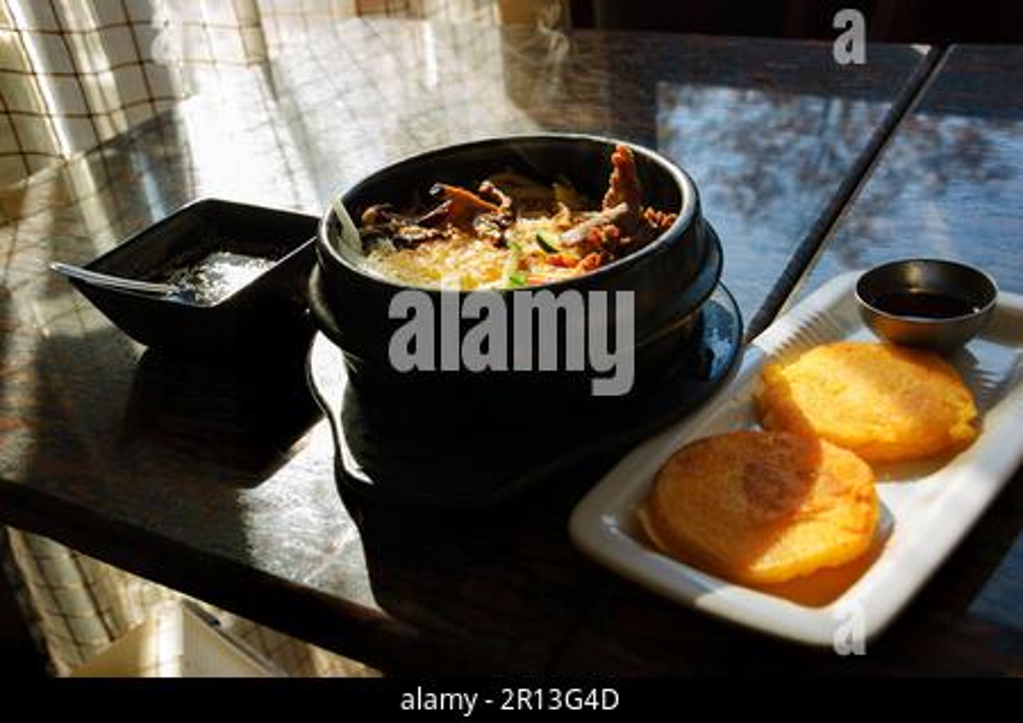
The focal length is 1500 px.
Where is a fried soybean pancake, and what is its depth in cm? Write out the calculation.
Location: (762, 505)
Opposite edges: (642, 510), (878, 508)
Span in the image = sqrt((878 - 642)^2 + (510 - 508)^2) = 236 px
Actual span ≈ 9.0 cm
Distance from the camera = focal length * actual span / span in the image = 1500 * 9.0 / 236 = 57.2 cm
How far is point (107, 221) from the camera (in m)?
0.902
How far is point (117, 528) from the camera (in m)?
0.621
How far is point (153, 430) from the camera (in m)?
0.679
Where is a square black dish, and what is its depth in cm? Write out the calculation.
Location: (201, 258)
Opposite edges: (89, 298), (314, 258)
Span in the image = sqrt((314 - 89)^2 + (298 - 258)^2) = 229 px
Actual span ≈ 11.2 cm
Distance from the camera = focal length * actual span / span in the image = 1500 * 11.2 / 229 = 73.4 cm
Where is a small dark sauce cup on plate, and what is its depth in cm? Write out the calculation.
Location: (926, 303)
Opposite edges: (858, 301), (996, 303)
Span in the image = sqrt((996 - 858)^2 + (303 - 301)^2) = 138 px
Actual span ≈ 6.2 cm
Distance from the camera = focal length * actual span / span in the image = 1500 * 6.2 / 138 = 67.4 cm
